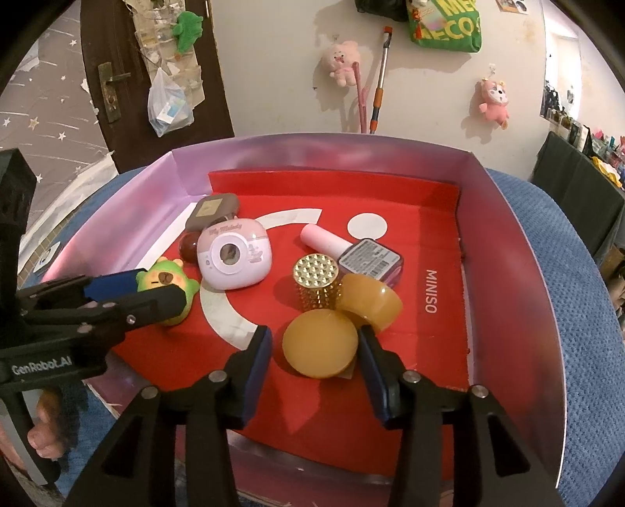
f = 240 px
Need depth of the round amber resin disc near 319,343 from the camera. [centimeters] Answer in a sentence. The depth is 11.2cm.
How far into the scene is pixel 250,210, counting from the camera, in centimeters? Tell me briefly. Somewhere near 22.1cm.
From the camera's point of view, is pixel 282,70 more than 200cm away? Yes or no? no
For this image, determine the depth of pixel 170,274. [centimeters] Tell me briefly. Estimated at 13.4cm.
Q: distance between pixel 170,274 and the round amber resin disc near 319,343, in centimeters? Tell me briefly. About 10.2cm.
Who's closer to the camera, pixel 458,265 or pixel 250,385? Answer in a sentence. Pixel 250,385 sits closer.
please estimate depth for pixel 221,165
[centimeters] Tell me briefly. About 22.5cm from the camera.
Estimate, in the real 3D scene, the distance from pixel 221,165 to pixel 257,73. [centimeters] Tell me briefly. 118.3cm or so.
